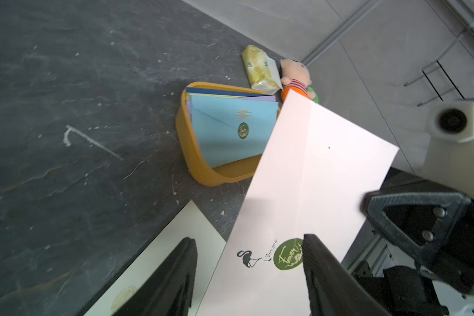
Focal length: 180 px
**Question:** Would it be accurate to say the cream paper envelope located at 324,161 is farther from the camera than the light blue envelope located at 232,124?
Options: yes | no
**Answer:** no

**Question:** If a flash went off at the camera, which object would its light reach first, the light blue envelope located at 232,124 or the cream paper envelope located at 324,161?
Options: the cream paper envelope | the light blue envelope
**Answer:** the cream paper envelope

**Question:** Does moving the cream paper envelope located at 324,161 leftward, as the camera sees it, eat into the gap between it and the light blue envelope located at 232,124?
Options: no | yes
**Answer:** yes

